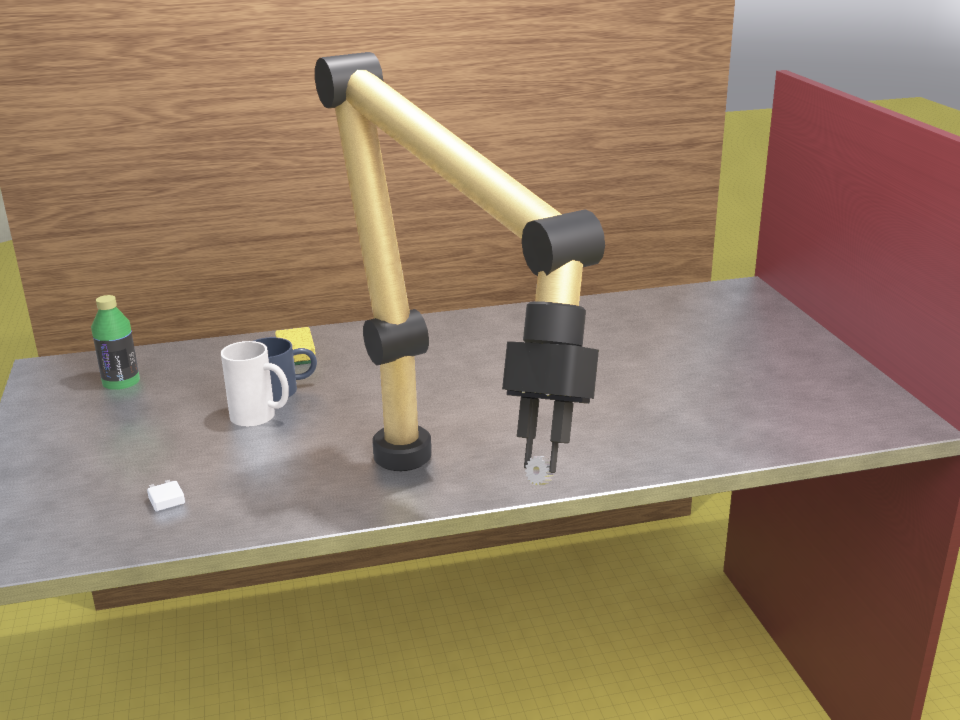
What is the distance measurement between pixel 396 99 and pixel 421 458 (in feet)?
1.65

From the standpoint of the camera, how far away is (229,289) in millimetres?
2140

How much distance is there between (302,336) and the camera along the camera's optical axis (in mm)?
1846

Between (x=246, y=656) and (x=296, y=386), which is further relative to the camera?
(x=246, y=656)

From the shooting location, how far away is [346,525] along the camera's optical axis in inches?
54.46

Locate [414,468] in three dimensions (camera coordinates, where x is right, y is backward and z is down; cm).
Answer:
(-9.3, -149.9, 15.4)

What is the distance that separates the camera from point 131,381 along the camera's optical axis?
5.729 ft

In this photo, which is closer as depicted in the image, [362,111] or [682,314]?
[362,111]

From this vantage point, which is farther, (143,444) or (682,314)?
(682,314)

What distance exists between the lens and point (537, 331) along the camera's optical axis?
1.15 metres

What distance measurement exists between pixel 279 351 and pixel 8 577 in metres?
0.58

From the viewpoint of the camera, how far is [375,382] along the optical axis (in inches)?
68.77

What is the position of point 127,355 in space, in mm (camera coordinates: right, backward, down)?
(-577, -1726, -7)

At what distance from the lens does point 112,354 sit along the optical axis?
171.1 centimetres

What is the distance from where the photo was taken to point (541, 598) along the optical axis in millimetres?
2403

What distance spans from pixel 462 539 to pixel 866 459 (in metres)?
1.22

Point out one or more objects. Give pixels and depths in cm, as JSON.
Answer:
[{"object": "gear", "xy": [534, 470], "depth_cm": 117.6}, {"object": "mug", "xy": [250, 383], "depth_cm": 159.2}]

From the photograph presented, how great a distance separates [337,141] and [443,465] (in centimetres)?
83.1
